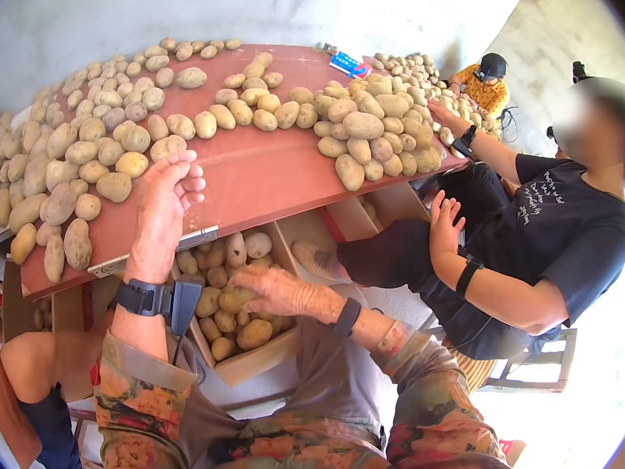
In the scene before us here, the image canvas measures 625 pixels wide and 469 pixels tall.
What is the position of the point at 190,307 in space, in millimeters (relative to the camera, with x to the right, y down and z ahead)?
(-135, 82, 243)

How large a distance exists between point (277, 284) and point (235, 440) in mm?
279

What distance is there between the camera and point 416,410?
0.760 feet

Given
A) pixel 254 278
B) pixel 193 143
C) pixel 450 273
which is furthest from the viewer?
pixel 193 143

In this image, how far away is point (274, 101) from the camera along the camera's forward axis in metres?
0.541

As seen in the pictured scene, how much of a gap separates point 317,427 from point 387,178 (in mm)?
570

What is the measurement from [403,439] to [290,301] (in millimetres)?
247

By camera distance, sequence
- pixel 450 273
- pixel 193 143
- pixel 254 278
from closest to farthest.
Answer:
1. pixel 254 278
2. pixel 450 273
3. pixel 193 143

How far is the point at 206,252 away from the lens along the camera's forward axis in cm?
59.5

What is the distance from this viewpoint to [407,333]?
12.27 inches

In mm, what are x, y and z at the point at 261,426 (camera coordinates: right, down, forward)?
(-78, 314, 306)

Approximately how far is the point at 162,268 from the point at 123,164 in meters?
0.290

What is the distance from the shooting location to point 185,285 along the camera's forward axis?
0.774 ft

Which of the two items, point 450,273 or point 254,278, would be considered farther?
point 450,273

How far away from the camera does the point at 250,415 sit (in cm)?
57.2

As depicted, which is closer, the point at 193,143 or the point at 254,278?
the point at 254,278

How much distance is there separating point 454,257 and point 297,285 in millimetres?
292

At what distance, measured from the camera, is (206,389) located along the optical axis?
59.6cm

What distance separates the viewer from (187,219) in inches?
15.50

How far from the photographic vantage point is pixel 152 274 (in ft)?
0.700

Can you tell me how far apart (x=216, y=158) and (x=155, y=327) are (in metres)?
0.368

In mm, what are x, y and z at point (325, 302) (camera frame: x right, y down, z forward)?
(19, 97, 346)
